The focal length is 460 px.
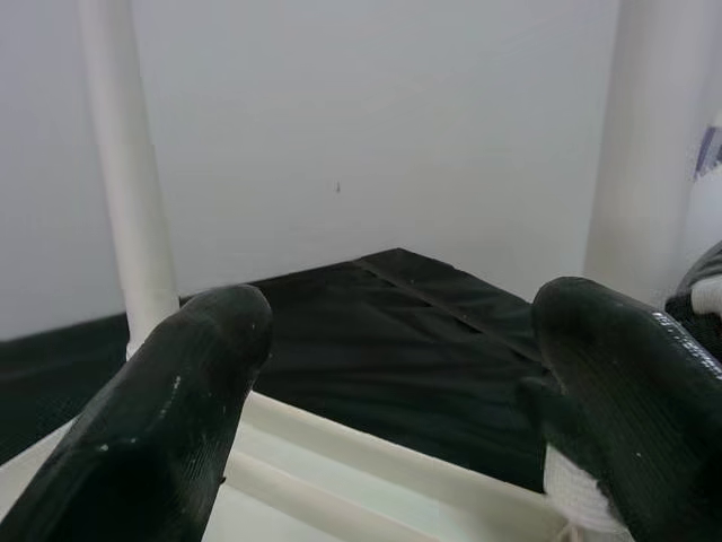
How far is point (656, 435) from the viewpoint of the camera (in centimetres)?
6.3

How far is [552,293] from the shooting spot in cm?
9.6

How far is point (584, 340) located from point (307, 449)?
0.837 feet

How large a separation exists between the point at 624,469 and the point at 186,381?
6.8cm

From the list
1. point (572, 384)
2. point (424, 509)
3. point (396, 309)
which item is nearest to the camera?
point (572, 384)

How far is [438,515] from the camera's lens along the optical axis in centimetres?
25.1

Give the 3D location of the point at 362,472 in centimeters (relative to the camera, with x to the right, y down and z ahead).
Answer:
(0.1, 12.9, 27.9)

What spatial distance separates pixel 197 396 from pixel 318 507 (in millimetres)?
223

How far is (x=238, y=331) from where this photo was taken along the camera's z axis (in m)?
0.081

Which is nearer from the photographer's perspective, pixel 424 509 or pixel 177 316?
pixel 177 316

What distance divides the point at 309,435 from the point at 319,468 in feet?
0.088

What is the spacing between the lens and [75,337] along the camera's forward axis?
40.9cm

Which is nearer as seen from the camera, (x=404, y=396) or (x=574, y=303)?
(x=574, y=303)

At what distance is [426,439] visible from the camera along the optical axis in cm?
32.2

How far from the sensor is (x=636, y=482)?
2.60 inches

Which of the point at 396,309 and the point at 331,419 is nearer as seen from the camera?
the point at 331,419

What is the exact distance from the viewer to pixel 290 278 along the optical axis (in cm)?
56.5

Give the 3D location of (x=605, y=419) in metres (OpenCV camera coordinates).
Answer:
(0.041, 0.025, 0.073)

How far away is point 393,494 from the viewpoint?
26.4 cm

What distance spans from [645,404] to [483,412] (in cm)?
31.6

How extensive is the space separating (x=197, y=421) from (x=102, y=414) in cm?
1.2

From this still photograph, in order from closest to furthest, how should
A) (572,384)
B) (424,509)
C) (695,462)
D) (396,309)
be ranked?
1. (695,462)
2. (572,384)
3. (424,509)
4. (396,309)

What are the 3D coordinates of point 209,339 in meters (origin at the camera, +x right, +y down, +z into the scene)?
(-0.025, 0.012, 0.072)
